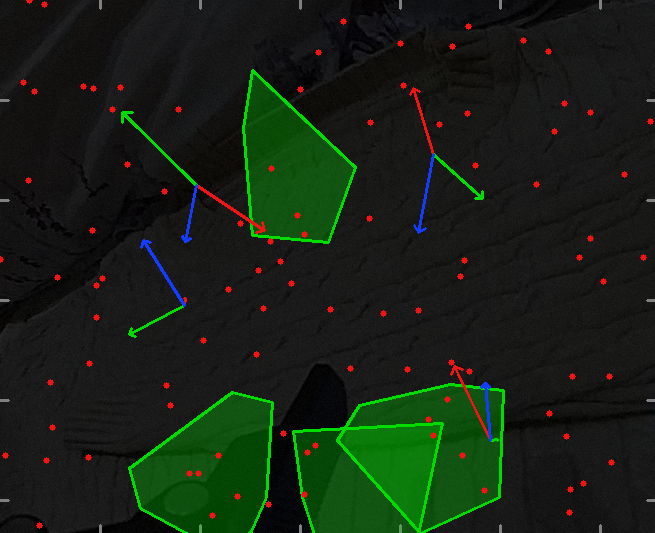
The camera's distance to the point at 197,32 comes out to 11.2 inches.
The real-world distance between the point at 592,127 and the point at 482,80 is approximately 2.4 inches.
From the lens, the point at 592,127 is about 7.7 inches away.
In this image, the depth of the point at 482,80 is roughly 9.6 inches.
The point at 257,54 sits 11.3 inches from the camera.
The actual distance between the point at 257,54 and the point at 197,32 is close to 1.3 inches.
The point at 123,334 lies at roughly 13.3 inches from the camera.
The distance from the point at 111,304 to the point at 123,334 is 1.3 inches.
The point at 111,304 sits 14.3 inches from the camera.
